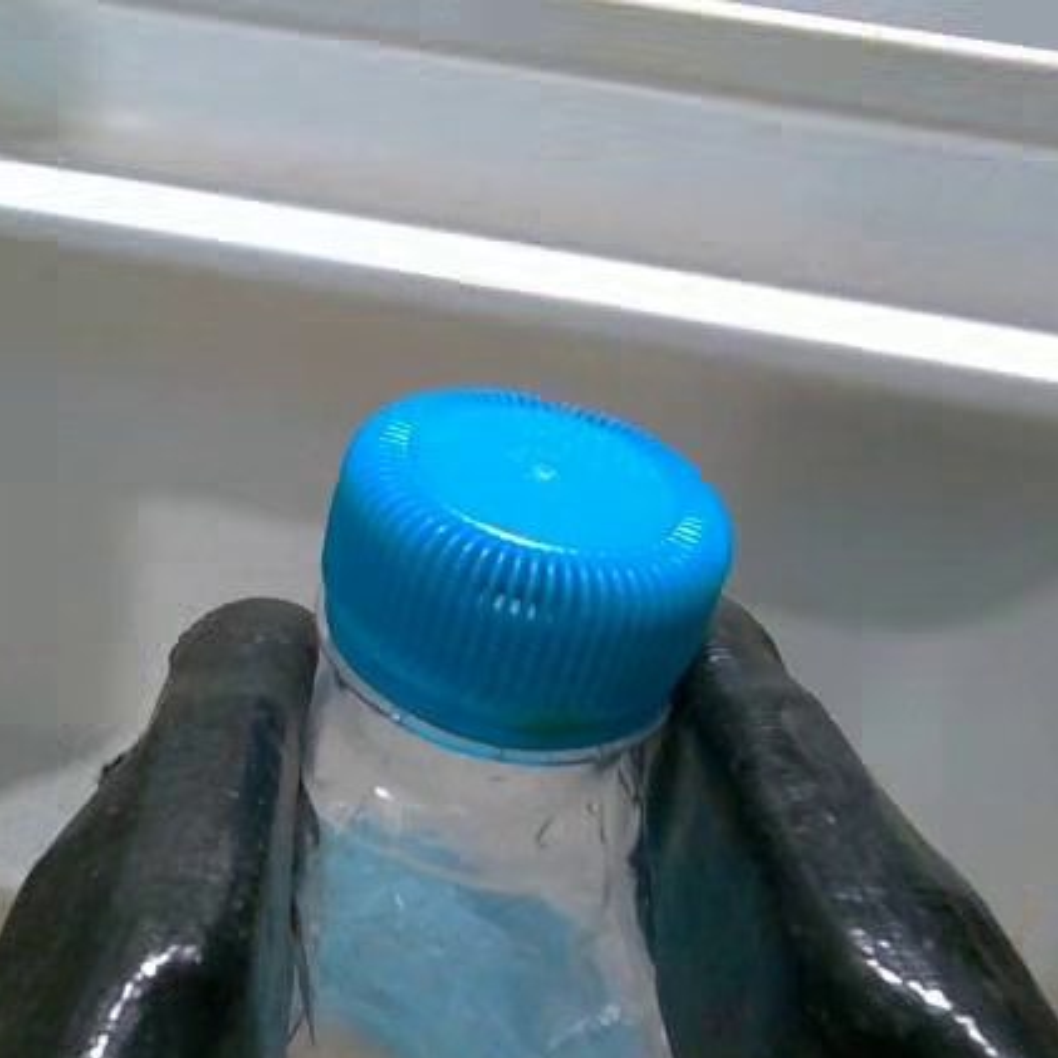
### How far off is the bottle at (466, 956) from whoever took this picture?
About 4 in

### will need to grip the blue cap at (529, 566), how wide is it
About 1 in

